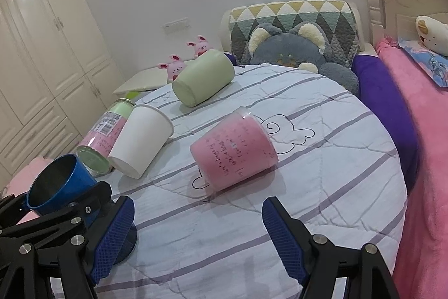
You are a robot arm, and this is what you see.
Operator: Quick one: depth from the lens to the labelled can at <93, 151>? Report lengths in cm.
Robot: The depth is 26.8 cm.
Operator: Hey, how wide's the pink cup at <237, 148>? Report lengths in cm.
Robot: 6.9 cm or so.
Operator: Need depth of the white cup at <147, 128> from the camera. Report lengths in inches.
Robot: I'd say 10.2 in.
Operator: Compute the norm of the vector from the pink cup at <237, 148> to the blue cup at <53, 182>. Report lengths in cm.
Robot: It comes to 17.9 cm.
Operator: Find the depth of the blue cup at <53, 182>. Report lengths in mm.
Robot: About 156 mm from the camera.
